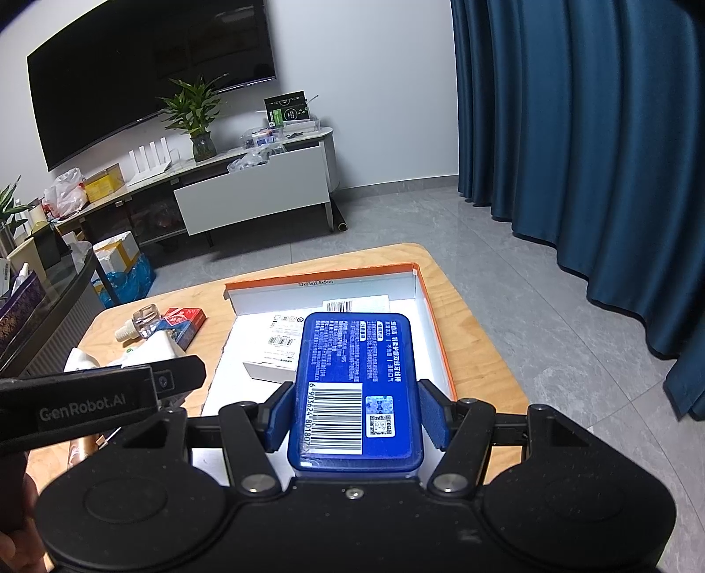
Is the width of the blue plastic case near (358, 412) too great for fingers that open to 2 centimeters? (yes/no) yes
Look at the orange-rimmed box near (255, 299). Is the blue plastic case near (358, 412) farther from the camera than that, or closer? closer
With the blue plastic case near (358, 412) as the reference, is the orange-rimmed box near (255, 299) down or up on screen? up
